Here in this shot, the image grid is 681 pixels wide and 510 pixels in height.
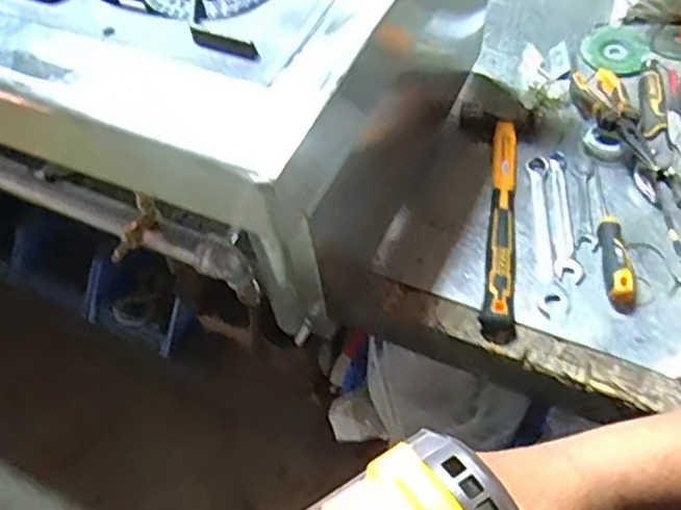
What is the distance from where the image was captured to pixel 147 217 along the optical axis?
0.64 m

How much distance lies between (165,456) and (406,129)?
2.956 feet

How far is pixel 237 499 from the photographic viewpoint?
1.36 meters

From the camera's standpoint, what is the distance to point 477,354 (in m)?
0.68

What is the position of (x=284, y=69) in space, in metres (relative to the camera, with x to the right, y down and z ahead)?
(-0.040, -0.132, 0.477)

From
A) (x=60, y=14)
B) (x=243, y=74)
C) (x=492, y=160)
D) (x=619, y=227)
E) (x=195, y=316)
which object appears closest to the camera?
(x=243, y=74)

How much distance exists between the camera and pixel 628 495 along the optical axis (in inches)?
10.78

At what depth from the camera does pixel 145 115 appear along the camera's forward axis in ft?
1.55

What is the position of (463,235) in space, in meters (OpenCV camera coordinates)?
(0.138, -0.022, 0.750)

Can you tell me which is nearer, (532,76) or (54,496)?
(532,76)

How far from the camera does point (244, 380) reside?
130.2cm

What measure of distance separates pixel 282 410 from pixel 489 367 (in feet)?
2.23

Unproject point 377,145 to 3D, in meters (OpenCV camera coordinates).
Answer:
(0.044, -0.132, 0.806)

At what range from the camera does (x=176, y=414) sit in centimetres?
135.9

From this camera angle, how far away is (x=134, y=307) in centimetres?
130.3

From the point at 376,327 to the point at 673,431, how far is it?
45.6 centimetres

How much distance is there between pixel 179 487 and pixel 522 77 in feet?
3.38

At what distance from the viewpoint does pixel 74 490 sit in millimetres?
1362

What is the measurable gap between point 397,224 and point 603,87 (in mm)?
325

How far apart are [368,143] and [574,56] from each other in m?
0.33

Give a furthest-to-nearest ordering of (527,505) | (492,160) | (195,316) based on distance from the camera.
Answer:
(195,316), (492,160), (527,505)

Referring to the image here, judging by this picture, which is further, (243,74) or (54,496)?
(54,496)

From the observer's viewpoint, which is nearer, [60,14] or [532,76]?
[60,14]
